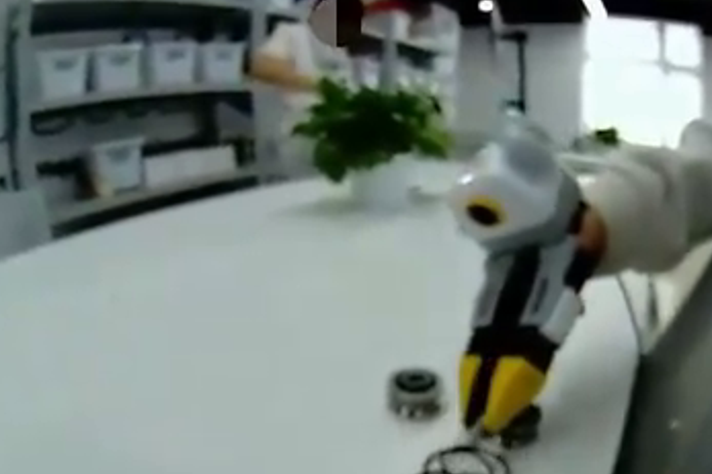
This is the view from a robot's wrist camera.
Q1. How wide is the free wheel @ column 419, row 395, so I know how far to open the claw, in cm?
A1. approx. 3.8 cm

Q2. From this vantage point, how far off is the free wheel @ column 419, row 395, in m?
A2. approx. 0.298 m

